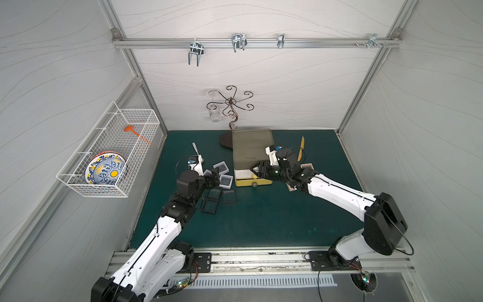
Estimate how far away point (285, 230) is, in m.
0.83
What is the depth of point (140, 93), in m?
0.99
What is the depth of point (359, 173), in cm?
108.3
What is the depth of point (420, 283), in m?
0.72
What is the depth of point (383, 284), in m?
0.71
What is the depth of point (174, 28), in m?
0.80
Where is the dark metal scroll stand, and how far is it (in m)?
(229, 111), 0.860 m
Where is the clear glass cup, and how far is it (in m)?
(215, 117), 1.055 m
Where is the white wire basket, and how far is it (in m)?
(110, 162), 0.636 m
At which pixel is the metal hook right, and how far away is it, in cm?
(372, 40), 77.9 cm
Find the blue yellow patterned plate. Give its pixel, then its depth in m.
(108, 168), 0.639 m
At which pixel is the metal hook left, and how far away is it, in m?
(198, 48), 0.801 m
